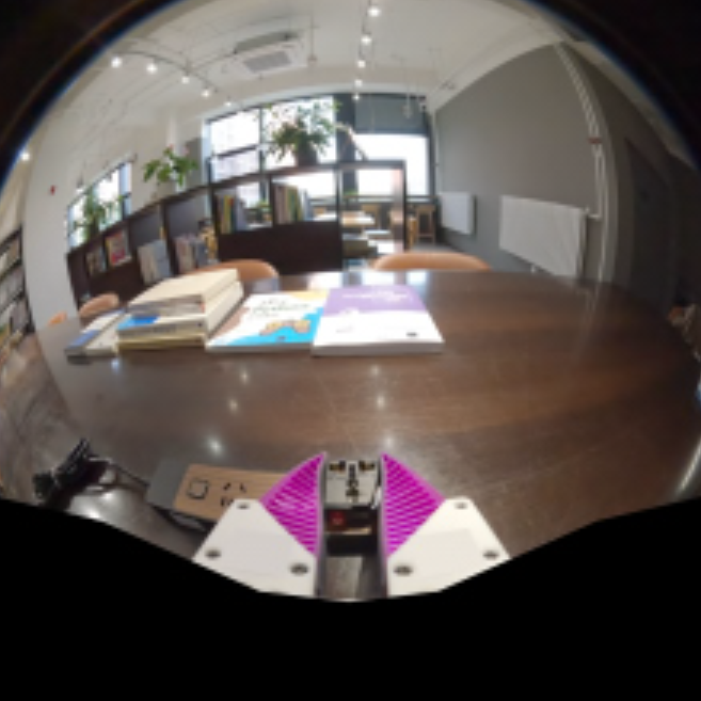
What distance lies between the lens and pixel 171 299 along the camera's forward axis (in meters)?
0.46

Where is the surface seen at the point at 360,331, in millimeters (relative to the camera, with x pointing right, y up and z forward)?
(15, 30, 436)

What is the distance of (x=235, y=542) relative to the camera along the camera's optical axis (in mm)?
70

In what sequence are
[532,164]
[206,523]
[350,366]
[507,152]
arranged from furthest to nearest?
[507,152] → [532,164] → [350,366] → [206,523]

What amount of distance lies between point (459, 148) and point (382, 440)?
507.1 centimetres

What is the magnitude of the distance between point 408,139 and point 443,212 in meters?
1.89

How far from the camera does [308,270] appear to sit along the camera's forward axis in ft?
5.18

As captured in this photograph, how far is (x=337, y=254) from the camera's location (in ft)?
4.99

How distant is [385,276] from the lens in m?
0.74

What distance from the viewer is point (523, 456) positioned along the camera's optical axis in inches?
8.99

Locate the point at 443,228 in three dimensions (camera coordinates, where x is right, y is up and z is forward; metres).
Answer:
(1.845, 2.411, 4.983)

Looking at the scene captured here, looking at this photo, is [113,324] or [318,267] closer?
[113,324]

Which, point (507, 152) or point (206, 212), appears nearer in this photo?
point (507, 152)

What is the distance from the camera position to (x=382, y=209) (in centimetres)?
481.5

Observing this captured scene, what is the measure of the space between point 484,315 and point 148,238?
2.37 meters

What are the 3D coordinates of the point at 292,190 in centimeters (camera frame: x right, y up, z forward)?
(-33.1, 92.2, 140.3)

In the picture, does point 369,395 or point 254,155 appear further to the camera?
point 254,155

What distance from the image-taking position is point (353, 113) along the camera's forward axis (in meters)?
4.23

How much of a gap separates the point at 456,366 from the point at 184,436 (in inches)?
14.26

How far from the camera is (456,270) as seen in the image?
0.79m

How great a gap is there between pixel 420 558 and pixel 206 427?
0.30 metres

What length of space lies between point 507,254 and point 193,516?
3.74m

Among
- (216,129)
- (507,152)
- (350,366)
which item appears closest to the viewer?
(350,366)
